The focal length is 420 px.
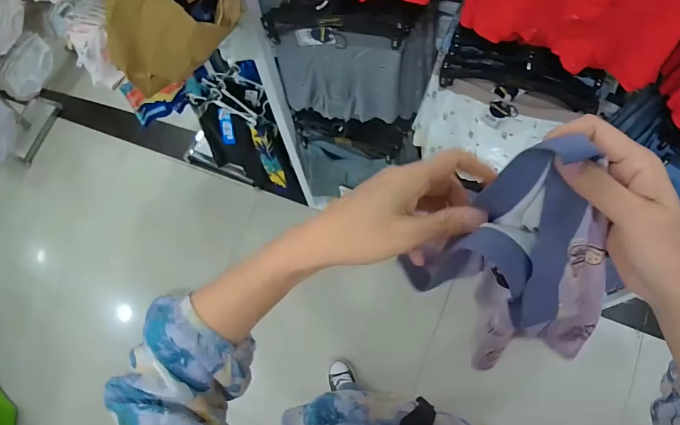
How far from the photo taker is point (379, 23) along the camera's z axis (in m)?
0.695

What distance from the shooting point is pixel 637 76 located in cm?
51.7

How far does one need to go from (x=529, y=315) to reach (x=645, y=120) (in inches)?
26.75

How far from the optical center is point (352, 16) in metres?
0.703

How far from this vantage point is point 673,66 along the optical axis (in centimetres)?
47.9

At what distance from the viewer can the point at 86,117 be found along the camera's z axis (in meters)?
2.260

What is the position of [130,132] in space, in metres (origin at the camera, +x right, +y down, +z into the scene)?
(-1.144, -0.452, 2.014)

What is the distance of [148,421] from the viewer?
264 mm

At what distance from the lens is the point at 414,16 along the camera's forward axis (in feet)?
2.328

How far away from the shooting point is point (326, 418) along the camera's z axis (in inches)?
18.80

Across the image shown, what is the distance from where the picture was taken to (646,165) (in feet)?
0.574

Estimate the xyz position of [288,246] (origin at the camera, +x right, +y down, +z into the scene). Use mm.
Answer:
(-35, 22, 275)

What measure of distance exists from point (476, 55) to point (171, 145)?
1634 millimetres

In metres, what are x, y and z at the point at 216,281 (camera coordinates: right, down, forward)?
(-0.091, 0.048, 0.290)
